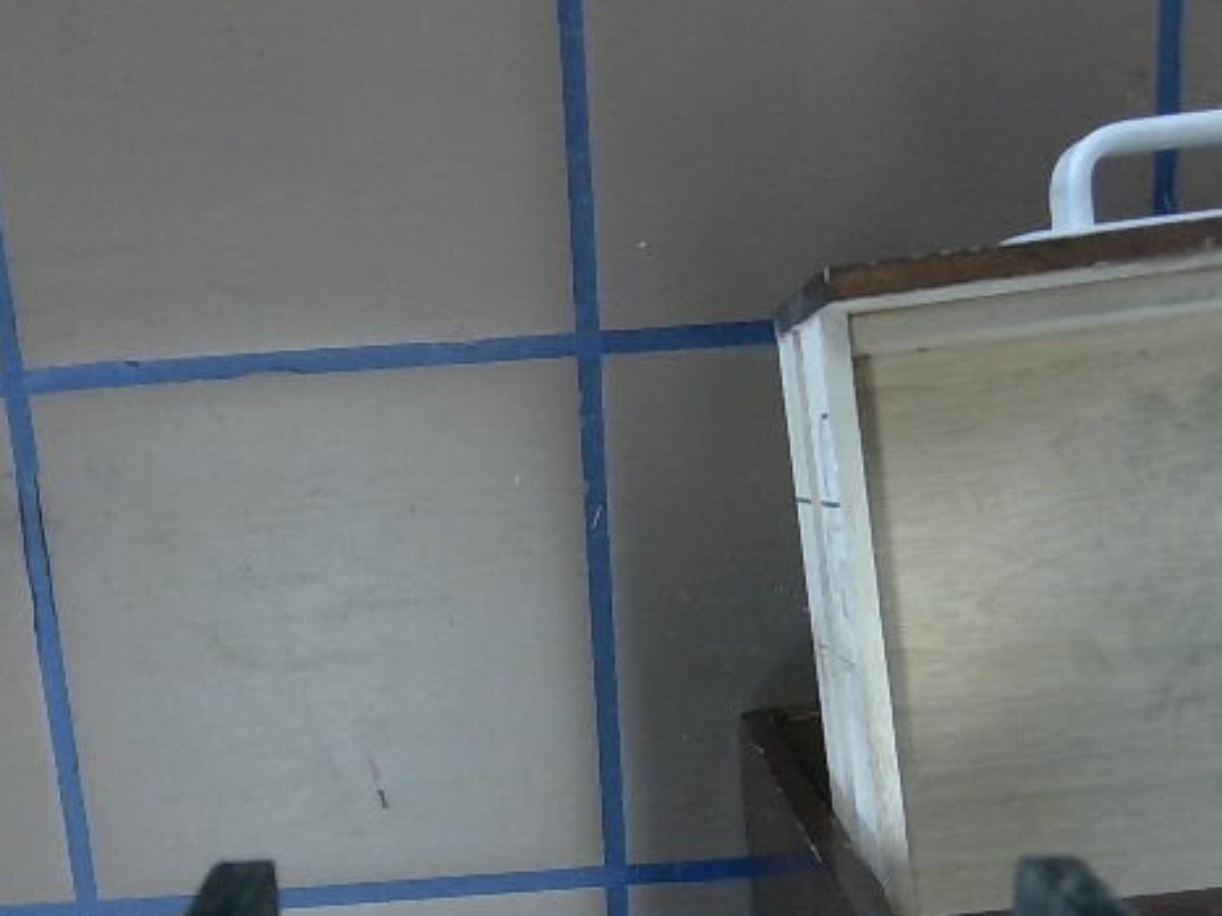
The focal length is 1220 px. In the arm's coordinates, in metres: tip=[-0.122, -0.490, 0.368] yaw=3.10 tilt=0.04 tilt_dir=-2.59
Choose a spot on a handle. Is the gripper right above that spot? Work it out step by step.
Handle: at (1079, 176)
Where the gripper would land: (576, 505)
Gap right in the picture ≈ 0.146 m
Gap up in the picture ≈ 0.114 m
Picture right, in the arm's axes = (cos(yaw), sin(yaw)) = (cos(3.10), sin(3.10)) = (-0.999, 0.042)
Picture up, in the arm's axes = (-sin(yaw), cos(yaw)) = (-0.042, -0.999)
Move = gap right × picture right + gap up × picture up = 0.146 × (-0.999, 0.042) + 0.114 × (-0.042, -0.999) = (-0.151, -0.108) m
Goal = tip + move = (-0.122, -0.490) + (-0.151, -0.108) = (-0.273, -0.598) m
Length of the move = √((-0.151)² + (-0.108)²) = 0.186 m
Lined up (within 0.02 m)? 0.186 ≥ 0.02, so no
